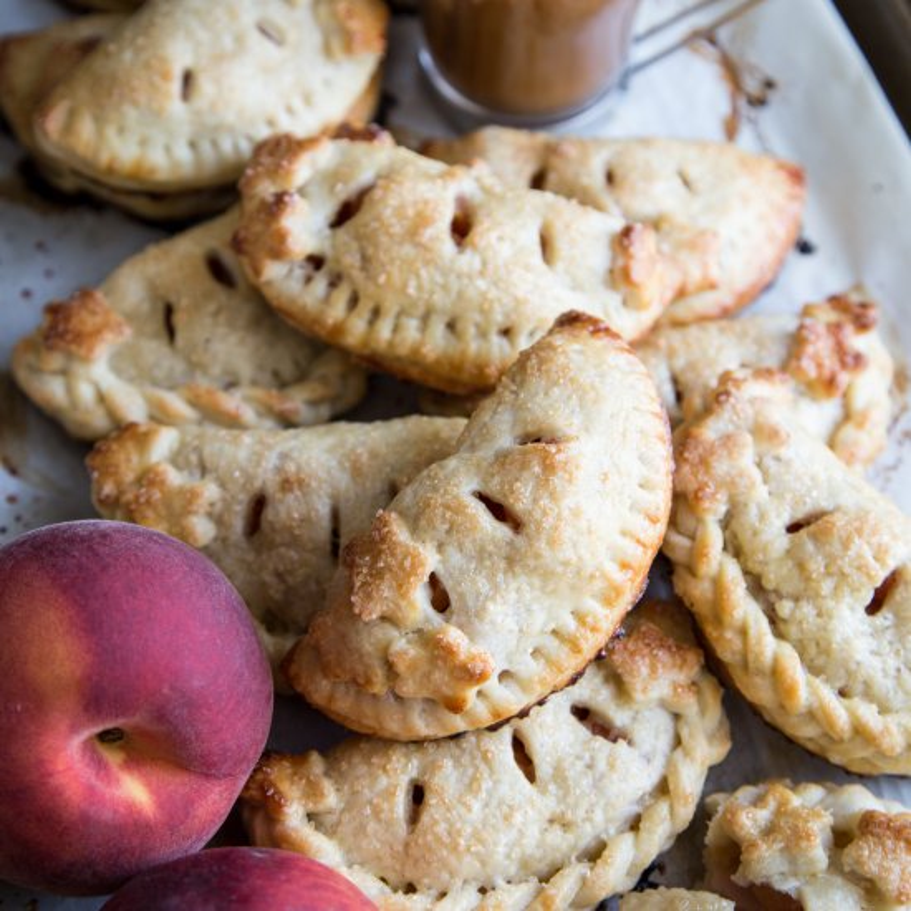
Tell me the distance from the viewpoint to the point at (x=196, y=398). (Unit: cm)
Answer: 53.7
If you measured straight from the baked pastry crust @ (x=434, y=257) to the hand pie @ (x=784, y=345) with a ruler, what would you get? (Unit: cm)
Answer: 9.7
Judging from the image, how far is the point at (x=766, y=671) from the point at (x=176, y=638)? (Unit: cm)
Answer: 14.0
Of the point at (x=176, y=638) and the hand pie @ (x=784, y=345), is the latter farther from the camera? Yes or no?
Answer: Yes
